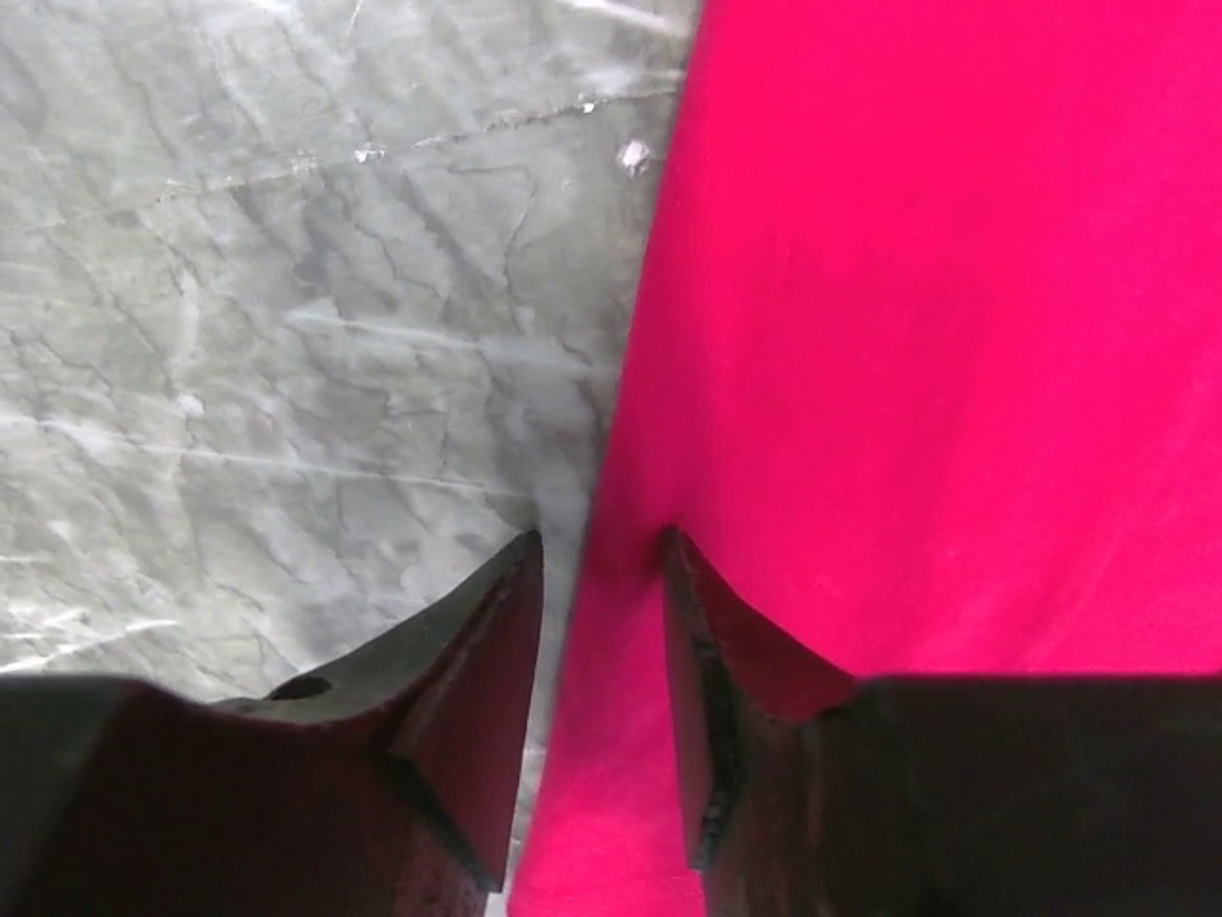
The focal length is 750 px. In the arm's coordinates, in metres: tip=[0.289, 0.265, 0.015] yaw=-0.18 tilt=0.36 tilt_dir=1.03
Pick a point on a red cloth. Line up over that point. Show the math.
Red cloth: pixel (923, 392)
Spot straight below the gripper: (599, 547)
Offset right in the picture ≈ 0.059 m
Offset up in the picture ≈ 0.032 m
Picture right, in the arm's axes = (cos(yaw), sin(yaw)) = (cos(-0.18), sin(-0.18)) = (0.984, -0.179)
Picture up, in the arm's axes = (-sin(yaw), cos(yaw)) = (0.179, 0.984)
Move = offset right · picture right + offset up · picture up = 0.059 · (0.984, -0.179) + 0.032 · (0.179, 0.984) = (0.064, 0.021) m
Goal = tip + move = (0.289, 0.265) + (0.064, 0.021) = (0.353, 0.286) m
Distance to move = √(0.064² + 0.021²) = 0.067 m
Lined up before the move (within 0.02 m)? 0.067 ≥ 0.02, so no
